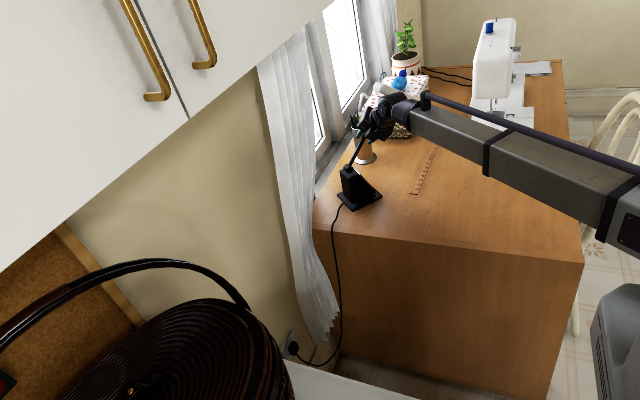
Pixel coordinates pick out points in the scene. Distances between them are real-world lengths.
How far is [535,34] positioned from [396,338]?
2232 mm

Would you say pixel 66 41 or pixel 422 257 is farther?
pixel 422 257

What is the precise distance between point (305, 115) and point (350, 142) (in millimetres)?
492

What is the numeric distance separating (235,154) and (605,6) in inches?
100.35

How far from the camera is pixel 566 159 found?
0.670 meters

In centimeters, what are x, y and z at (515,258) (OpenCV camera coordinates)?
(50.5, 15.1, 101.1)

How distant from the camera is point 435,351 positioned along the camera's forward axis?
1.431 metres

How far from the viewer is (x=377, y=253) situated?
1206 millimetres

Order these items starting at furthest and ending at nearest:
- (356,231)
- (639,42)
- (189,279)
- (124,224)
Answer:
(639,42) → (356,231) → (189,279) → (124,224)

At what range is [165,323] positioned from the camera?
58.1 cm

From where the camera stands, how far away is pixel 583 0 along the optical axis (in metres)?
2.348

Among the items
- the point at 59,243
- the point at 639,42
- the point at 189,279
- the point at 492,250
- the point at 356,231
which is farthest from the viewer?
the point at 639,42

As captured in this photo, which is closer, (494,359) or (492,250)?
(492,250)

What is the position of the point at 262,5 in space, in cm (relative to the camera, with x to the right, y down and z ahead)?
(-7.3, -24.7, 49.8)

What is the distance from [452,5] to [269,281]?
235.8 centimetres

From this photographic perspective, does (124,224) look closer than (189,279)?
Yes

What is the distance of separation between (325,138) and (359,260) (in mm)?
604

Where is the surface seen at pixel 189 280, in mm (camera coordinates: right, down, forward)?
(-296, 183, 887)

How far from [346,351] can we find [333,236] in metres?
0.716

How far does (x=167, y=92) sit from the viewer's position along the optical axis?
33.5 centimetres

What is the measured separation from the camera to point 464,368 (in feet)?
4.689

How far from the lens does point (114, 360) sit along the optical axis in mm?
545

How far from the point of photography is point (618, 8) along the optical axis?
2.309m
